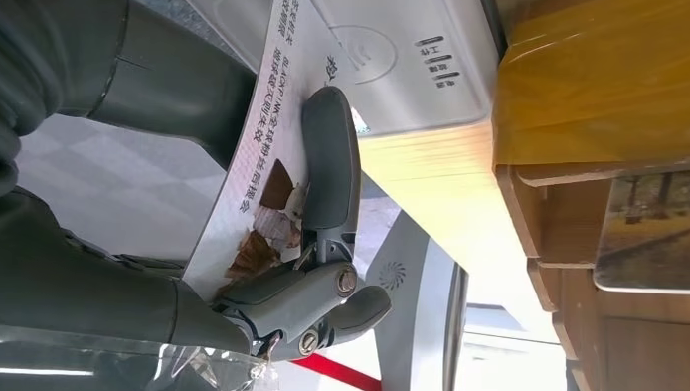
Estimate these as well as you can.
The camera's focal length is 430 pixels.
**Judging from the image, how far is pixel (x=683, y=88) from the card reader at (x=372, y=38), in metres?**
0.078 metres

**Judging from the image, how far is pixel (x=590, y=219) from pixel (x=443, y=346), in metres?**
1.286 metres

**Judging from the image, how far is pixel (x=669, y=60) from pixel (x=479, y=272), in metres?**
0.278 metres

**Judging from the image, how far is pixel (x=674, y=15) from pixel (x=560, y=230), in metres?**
0.062 metres

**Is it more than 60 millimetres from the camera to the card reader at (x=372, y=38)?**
yes

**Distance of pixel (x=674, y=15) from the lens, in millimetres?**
111 millimetres

